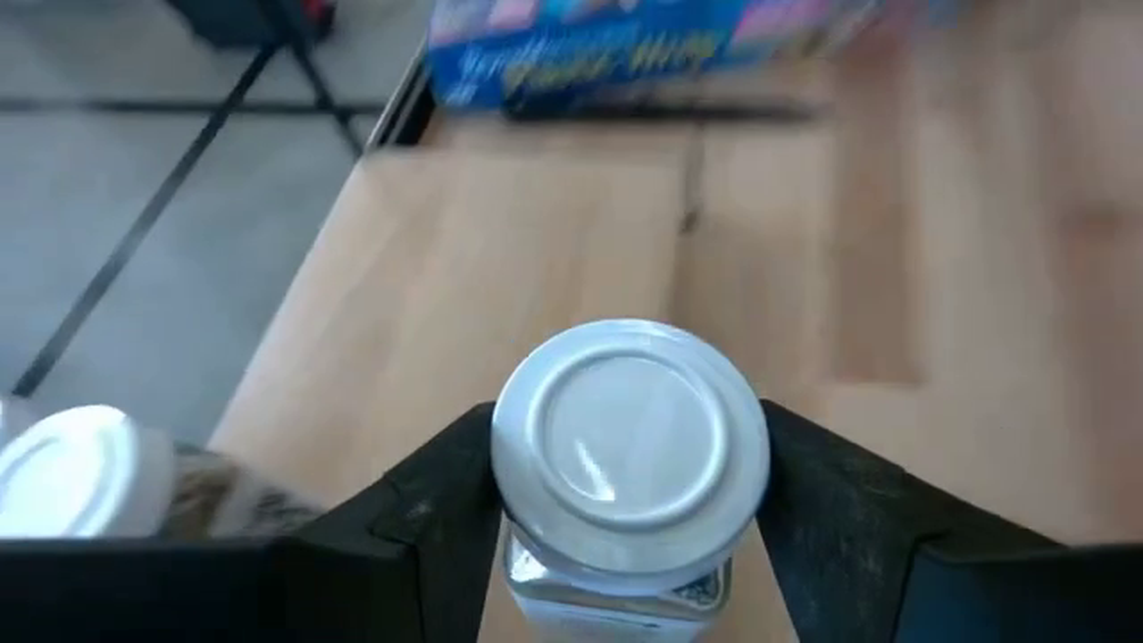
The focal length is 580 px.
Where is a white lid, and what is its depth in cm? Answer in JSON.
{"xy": [633, 440], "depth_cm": 8.6}
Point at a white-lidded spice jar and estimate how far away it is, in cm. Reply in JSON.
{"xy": [100, 481], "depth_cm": 13.7}
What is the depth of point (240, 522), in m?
0.171
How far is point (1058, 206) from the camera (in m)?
0.296
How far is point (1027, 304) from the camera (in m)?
0.273
